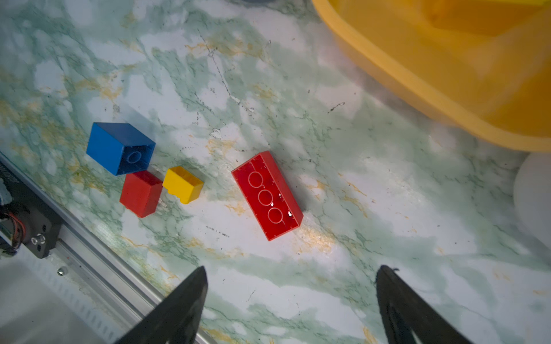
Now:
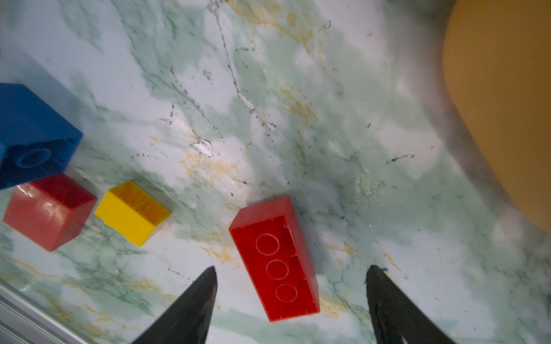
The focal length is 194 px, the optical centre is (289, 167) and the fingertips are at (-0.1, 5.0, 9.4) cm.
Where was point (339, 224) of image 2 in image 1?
[309, 166]
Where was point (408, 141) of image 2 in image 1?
[337, 94]
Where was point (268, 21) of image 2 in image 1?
[238, 51]
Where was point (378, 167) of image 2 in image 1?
[323, 117]
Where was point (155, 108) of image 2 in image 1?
[189, 117]
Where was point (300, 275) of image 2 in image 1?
[279, 197]
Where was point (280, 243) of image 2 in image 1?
[263, 177]
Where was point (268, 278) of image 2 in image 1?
[261, 205]
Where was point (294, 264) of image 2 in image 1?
[275, 190]
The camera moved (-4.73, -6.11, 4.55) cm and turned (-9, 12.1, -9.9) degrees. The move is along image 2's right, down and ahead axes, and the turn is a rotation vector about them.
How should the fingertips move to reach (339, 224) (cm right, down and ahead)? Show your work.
Match in image 1: (309, 166)
Lens distortion: small
Corrected for the turn = (309, 166) rotated by (9, -12.1, 9.9) degrees = (271, 135)
Disparity in y = 135 − 224 = -89 px
Pixels from centre = 135 − 167 = -32 px
Depth = (focal length × move down − pixels from centre × move ahead) ÷ disparity = (194 × (-6.11) − (-32) × 4.55) ÷ (-89) = (-1185.34 − (-145.6)) ÷ (-89) = -1039.74 ÷ (-89) = 11.7 cm
Right of the camera ≈ 3.0 cm
Down from the camera ≈ 3.2 cm
Offset = (right, down, depth) − fingertips = (3.0, 3.2, 11.7) − (-0.1, 5.0, 9.4) = (3.1, -1.8, 2.3) cm
Would closing now pinch that exact spot? no
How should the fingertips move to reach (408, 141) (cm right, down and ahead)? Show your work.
Match in image 1: (337, 94)
Lens distortion: small
Corrected for the turn = (337, 94) rotated by (9, -12.1, 9.9) degrees = (312, 67)
Disparity in x = 312 − 408 = -96 px
Pixels from centre = 312 − 289 = 23 px
Depth = (focal length × move right − pixels from centre × move ahead) ÷ disparity = (194 × (-4.73) − 23 × 4.55) ÷ (-96) = (-917.62 − 104.65) ÷ (-96) = -1022.27 ÷ (-96) = 10.6 cm
Right of the camera = (x − centre x) × depth ÷ focal length = (408 − 289) × 10.6 ÷ 194 = 6.5 cm
Down from the camera = (y − centre y) × depth ÷ focal length = (141 − 167) × 10.6 ÷ 194 = -1.4 cm
Offset = (right, down, depth) − fingertips = (6.5, -1.4, 10.6) − (-0.1, 5.0, 9.4) = (6.6, -6.4, 1.2) cm
Would closing now pinch that exact spot? no
